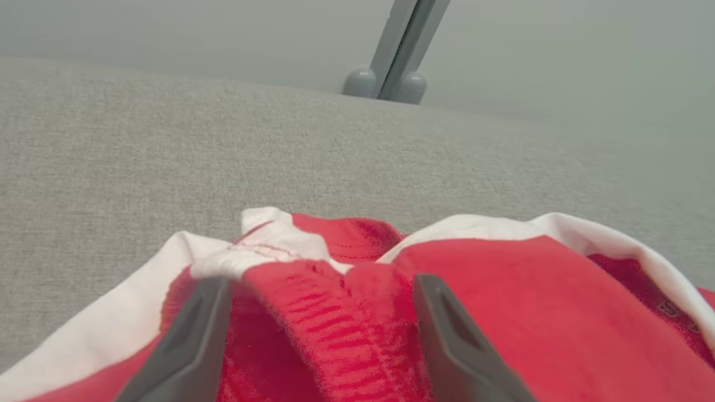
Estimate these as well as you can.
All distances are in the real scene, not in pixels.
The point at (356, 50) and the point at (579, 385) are 51 cm apart.
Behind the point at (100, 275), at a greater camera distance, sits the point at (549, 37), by 49 cm.
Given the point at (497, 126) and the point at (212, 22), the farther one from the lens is the point at (212, 22).
